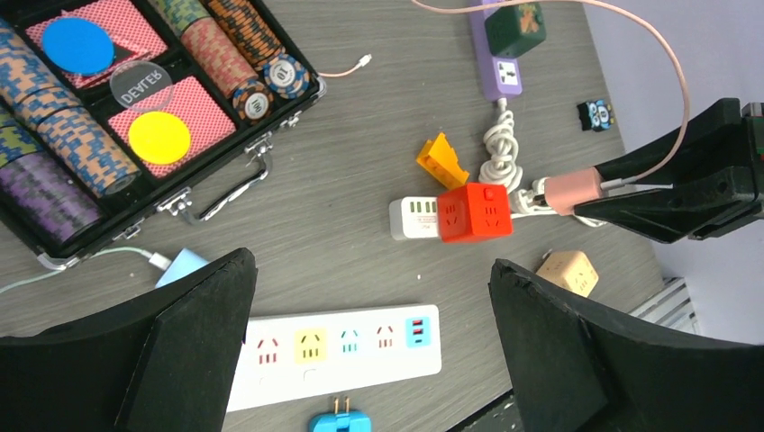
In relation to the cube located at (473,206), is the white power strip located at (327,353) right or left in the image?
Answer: left
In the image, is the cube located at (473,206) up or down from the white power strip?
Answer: up
